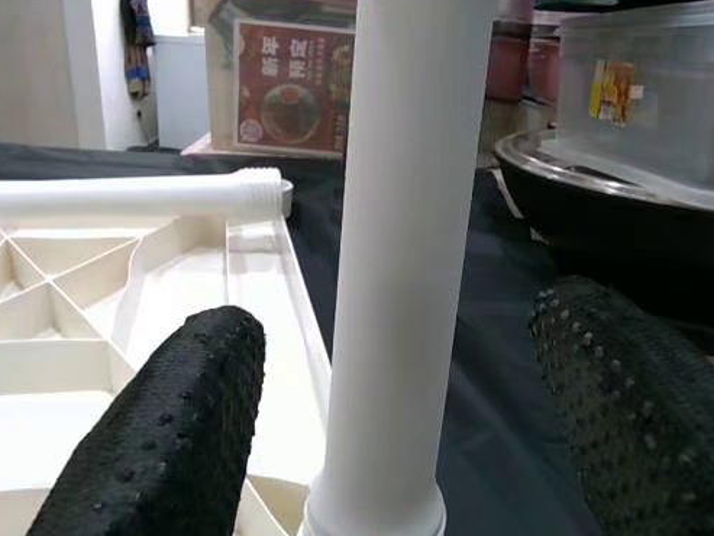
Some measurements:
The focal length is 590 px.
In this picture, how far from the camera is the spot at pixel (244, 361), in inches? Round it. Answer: Around 3 in
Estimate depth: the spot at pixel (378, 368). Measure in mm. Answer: Around 160 mm
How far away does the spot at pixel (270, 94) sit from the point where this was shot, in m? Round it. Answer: Around 0.82 m
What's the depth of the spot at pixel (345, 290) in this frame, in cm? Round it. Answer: Around 16 cm
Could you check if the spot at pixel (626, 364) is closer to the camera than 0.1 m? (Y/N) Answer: Y
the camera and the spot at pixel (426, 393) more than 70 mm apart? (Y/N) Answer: Y
